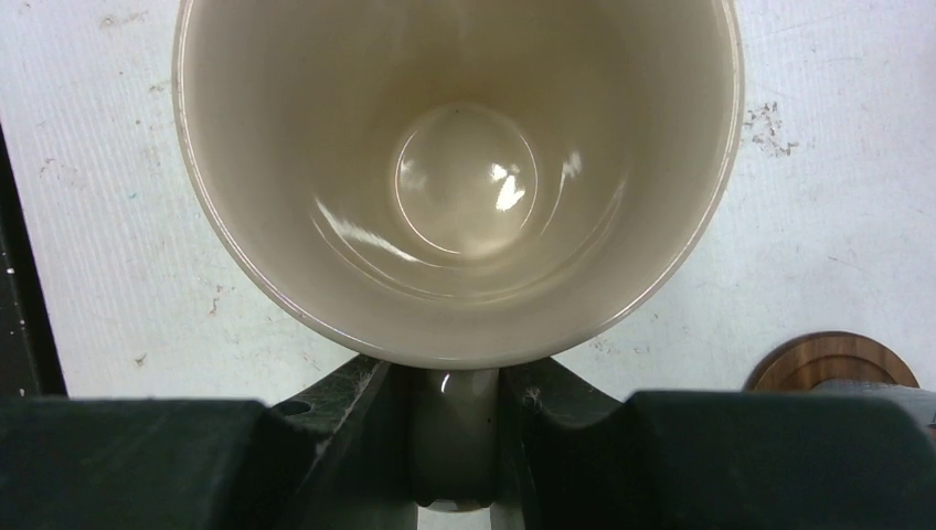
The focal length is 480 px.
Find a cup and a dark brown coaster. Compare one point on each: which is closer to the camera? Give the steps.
Cup: at (459, 155), depth: about 17.1 cm
Dark brown coaster: at (820, 358), depth: about 22.5 cm
Compare the depths: 17.1 < 22.5
Answer: cup
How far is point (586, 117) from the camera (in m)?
0.129
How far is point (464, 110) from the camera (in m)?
0.167
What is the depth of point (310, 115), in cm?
11.5
